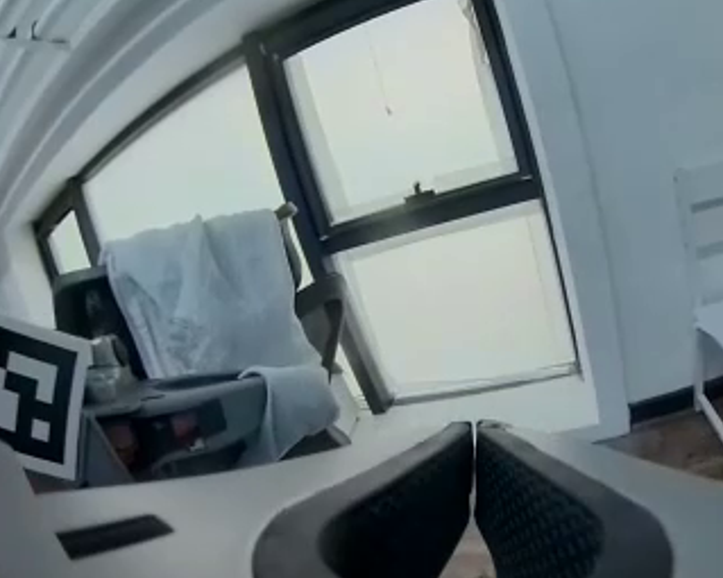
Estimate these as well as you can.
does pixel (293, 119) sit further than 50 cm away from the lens Yes.
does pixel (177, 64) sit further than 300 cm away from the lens No.
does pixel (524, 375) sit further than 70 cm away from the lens Yes.
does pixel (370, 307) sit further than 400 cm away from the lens No.
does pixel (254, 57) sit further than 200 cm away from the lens No.
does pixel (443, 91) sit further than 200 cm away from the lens No.
